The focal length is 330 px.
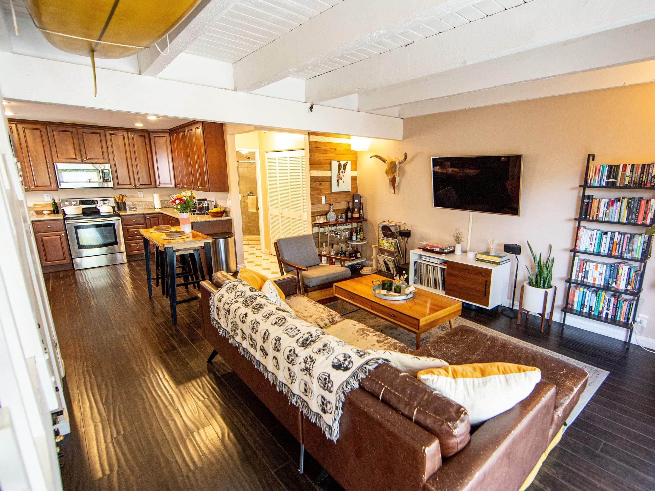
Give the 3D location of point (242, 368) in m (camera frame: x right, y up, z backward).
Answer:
(-0.56, -0.83, -2.29)

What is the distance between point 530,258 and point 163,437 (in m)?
3.76

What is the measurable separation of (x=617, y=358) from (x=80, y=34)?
4.23m

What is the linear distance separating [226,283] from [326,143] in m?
3.37

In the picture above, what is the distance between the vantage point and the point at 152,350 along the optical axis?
3.16 meters

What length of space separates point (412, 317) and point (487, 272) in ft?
4.44

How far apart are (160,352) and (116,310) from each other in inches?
51.5

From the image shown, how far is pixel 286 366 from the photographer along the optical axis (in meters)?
1.70

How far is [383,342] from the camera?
2.33 metres

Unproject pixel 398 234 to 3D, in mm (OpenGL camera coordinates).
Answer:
(1106, 170, -4884)

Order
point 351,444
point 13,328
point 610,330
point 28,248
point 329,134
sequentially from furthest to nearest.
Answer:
point 329,134 > point 610,330 > point 28,248 > point 351,444 > point 13,328

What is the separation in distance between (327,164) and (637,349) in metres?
4.45

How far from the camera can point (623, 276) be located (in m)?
2.73

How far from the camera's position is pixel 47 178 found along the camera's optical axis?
576 cm

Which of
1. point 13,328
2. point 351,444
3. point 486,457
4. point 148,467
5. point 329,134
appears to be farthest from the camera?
point 329,134

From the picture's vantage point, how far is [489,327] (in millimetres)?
3327

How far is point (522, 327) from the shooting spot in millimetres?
3283

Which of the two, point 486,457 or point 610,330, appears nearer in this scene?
point 486,457

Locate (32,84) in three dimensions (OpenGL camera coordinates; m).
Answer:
(-1.81, 1.01, -2.27)

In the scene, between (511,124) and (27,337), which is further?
(511,124)

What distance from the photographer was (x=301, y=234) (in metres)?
5.03

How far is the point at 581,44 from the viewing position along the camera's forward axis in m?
2.05

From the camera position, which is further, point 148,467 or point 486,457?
point 148,467
